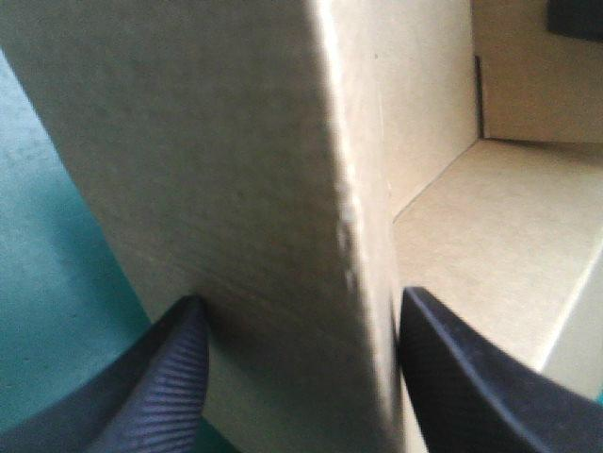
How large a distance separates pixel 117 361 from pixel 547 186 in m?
0.269

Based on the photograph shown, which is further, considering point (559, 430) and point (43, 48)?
point (43, 48)

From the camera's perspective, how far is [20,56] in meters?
0.128

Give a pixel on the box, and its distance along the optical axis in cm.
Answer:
[236, 142], 7.6 cm

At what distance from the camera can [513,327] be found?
0.636 ft

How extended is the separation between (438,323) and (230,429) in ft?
0.412

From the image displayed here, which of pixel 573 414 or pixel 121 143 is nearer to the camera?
pixel 573 414

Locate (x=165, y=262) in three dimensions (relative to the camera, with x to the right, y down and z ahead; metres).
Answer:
(-0.037, 0.017, 0.131)

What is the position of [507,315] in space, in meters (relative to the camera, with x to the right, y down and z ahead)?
(0.089, 0.048, 0.200)

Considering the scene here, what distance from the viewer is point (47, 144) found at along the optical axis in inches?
10.76

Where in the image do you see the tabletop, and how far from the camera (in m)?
[38,237], 0.263 m

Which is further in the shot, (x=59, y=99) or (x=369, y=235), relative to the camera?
(x=59, y=99)

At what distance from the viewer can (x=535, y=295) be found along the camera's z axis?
206 millimetres

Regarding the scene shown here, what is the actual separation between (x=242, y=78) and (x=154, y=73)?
0.075ft

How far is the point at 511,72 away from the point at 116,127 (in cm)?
29.0

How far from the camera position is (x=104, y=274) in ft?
0.908

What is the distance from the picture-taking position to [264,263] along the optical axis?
0.090 metres

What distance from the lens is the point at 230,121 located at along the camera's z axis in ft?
0.242

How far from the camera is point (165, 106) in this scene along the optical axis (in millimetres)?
85
